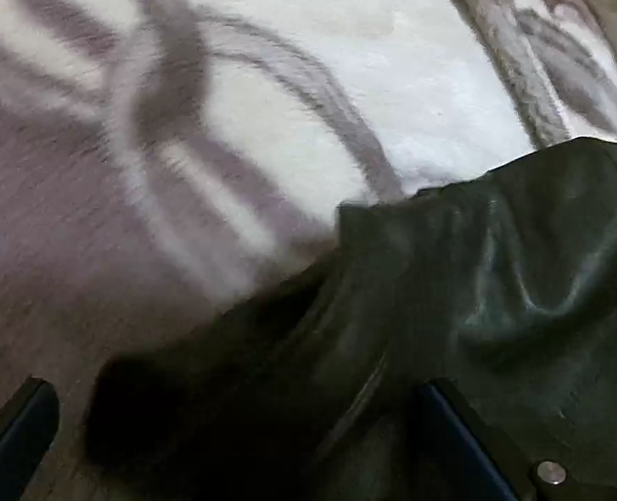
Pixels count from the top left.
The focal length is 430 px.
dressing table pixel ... dressing table not visible
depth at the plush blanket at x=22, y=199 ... 0.13 meters
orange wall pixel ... orange wall not visible
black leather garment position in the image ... x=478, y=340
